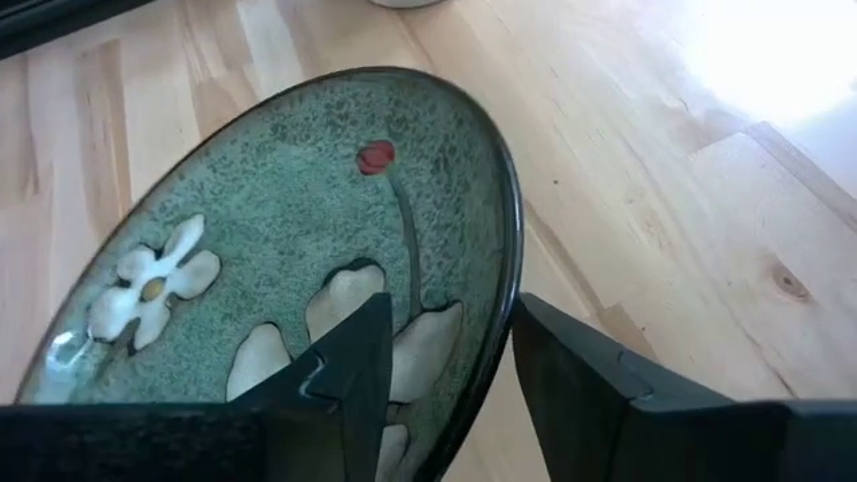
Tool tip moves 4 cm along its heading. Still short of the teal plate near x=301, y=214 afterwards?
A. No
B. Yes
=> B
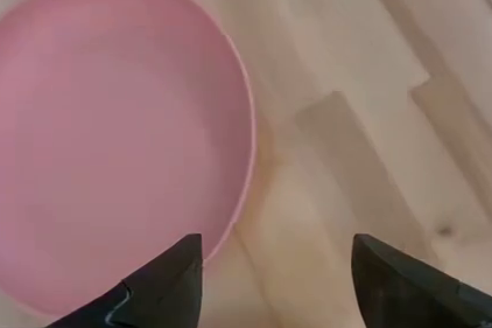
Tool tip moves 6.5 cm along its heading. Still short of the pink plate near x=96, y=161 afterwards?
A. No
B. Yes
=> B
